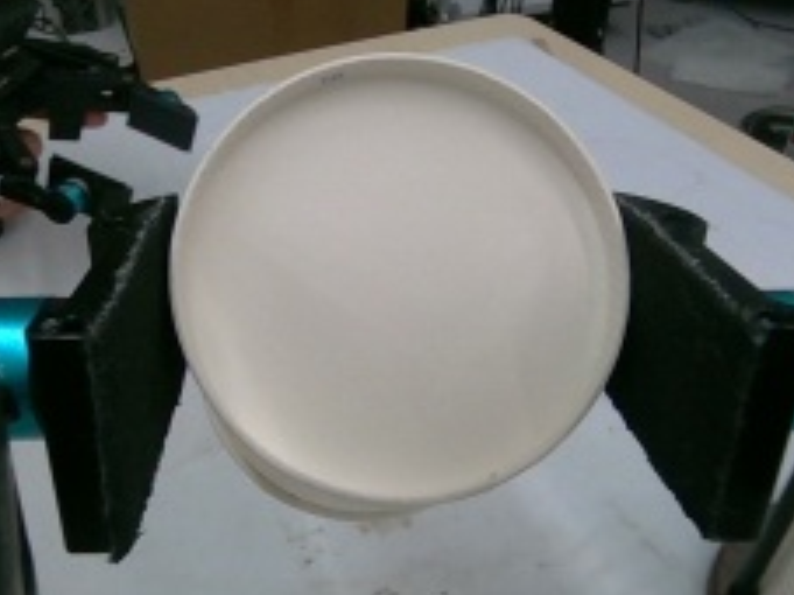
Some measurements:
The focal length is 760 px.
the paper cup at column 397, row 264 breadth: 5.7 cm
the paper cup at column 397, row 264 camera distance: 9.9 cm
